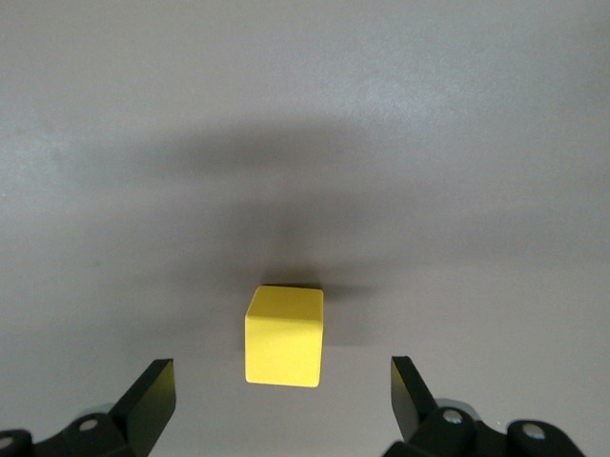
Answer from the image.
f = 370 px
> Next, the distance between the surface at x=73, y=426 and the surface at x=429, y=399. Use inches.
4.1 in
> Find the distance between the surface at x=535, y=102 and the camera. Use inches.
9.1 in
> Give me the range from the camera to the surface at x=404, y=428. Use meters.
0.130 m
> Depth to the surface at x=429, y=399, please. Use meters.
0.116 m
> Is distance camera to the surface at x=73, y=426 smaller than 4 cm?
No
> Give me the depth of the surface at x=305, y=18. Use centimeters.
22.5 cm
